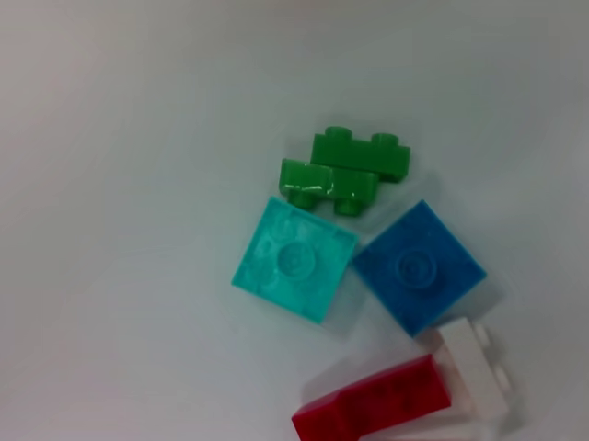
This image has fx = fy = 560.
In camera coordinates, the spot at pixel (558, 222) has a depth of 19.2 cm.
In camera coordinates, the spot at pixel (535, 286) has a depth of 18.9 cm.
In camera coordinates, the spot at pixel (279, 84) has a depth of 19.5 cm.
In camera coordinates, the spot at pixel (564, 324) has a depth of 18.8 cm.
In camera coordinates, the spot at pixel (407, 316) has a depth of 17.8 cm.
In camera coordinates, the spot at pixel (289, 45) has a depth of 19.7 cm.
